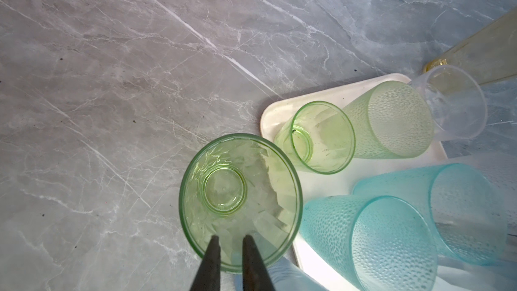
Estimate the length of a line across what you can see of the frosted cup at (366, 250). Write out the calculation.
Physical size ≈ 7.9 cm
Opposite edges: (344, 277), (406, 202)
Apparent size = √((406 - 344)² + (277 - 202)²) = 97 px
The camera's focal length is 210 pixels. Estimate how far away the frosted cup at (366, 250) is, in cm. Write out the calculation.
Depth = focal length · physical size / apparent size = 210 · 7.9 / 97 = 17.1 cm
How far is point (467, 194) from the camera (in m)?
0.185
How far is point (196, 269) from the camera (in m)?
0.249
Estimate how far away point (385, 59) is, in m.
0.351
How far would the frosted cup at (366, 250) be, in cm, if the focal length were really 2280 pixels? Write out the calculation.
Depth = focal length · physical size / apparent size = 2280 · 7.9 / 97 = 185.7 cm
